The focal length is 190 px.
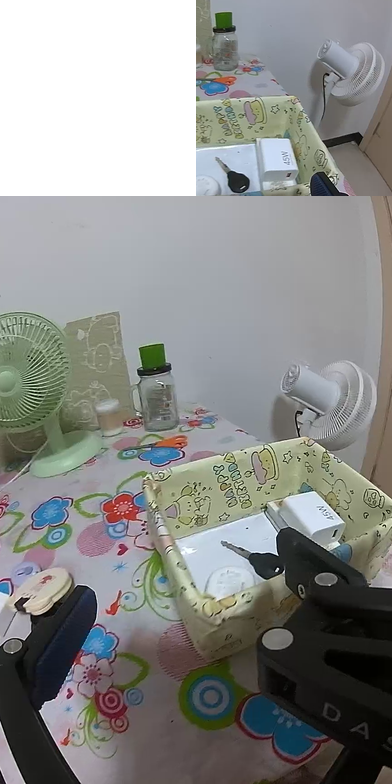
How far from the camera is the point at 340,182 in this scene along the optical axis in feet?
0.906

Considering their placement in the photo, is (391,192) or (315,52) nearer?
(315,52)

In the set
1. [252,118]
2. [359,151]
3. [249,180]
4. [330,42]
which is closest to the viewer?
[249,180]

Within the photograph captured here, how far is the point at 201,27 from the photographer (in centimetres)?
57.7

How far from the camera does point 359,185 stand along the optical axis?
3.693ft

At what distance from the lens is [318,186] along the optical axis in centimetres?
10.1

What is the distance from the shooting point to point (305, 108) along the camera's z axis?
39.50 inches

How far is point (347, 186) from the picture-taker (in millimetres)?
274

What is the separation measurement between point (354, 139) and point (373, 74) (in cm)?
93.1

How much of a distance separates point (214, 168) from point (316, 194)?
203mm

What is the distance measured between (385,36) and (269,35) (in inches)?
28.30

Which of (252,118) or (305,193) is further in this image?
(252,118)

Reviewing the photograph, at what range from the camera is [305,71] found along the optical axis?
2.873 ft

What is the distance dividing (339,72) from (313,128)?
54.8cm

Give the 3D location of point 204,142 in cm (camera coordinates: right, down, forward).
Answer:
(-14.0, 6.9, 26.3)

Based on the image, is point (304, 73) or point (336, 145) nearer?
point (304, 73)

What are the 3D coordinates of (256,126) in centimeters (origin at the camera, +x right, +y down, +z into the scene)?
(-5.8, 4.5, 28.2)

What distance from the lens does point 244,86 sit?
484 mm

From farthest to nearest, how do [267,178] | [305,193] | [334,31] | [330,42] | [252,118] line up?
[334,31] > [330,42] > [252,118] > [267,178] > [305,193]

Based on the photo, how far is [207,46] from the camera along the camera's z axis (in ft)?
2.034

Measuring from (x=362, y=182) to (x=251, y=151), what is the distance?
113.9 centimetres

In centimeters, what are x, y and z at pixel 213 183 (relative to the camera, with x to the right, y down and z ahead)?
(-10.0, 11.2, 20.5)

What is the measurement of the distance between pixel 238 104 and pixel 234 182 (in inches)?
4.47
